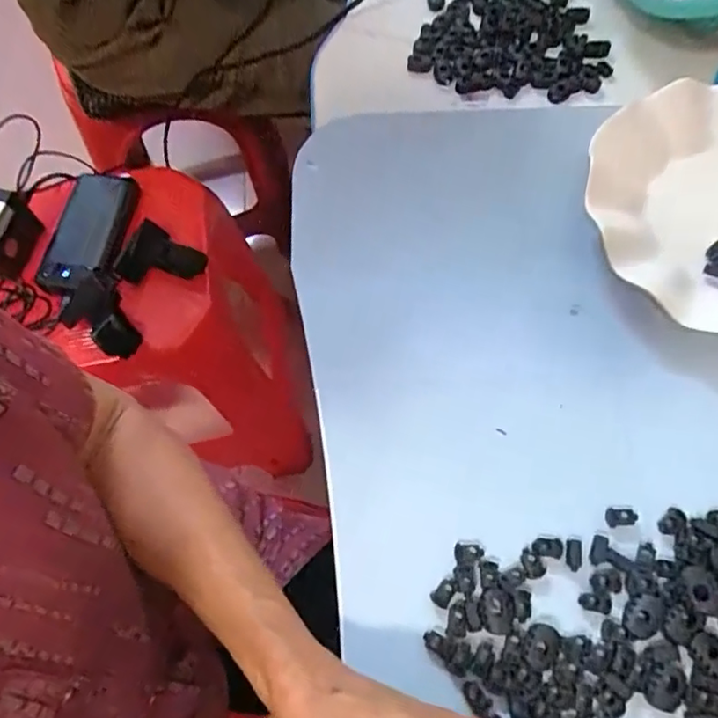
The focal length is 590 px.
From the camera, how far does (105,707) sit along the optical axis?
0.332 m

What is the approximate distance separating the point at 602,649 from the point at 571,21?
0.554 metres

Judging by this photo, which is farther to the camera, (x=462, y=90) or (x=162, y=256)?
(x=162, y=256)

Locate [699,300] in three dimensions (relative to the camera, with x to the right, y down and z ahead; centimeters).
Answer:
(20.5, -3.5, 35.5)

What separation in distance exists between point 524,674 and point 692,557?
0.347 feet

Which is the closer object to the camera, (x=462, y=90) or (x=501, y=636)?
(x=501, y=636)

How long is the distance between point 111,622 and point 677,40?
63.5cm

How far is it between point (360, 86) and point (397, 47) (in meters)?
0.078

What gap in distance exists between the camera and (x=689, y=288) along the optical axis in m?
0.361

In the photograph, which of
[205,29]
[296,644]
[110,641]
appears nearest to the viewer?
[296,644]

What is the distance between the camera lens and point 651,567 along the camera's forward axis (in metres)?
0.308

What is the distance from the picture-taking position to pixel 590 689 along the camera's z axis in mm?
288

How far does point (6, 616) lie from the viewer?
24.9 centimetres

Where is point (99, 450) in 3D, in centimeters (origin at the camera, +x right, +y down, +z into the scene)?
(-14.7, 5.2, 33.5)

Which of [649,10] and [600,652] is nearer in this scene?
[600,652]

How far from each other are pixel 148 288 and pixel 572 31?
1.660 feet

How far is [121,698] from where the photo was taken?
1.121 ft

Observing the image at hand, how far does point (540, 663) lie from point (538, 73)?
48.7 cm

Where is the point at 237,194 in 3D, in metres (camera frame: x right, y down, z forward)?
(-0.305, -0.413, 1.472)

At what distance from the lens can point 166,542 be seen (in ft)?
1.062

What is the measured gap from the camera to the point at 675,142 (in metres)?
0.389

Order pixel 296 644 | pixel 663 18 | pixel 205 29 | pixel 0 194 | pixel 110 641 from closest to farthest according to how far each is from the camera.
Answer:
pixel 296 644, pixel 110 641, pixel 663 18, pixel 0 194, pixel 205 29

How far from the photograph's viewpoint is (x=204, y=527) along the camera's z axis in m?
0.326
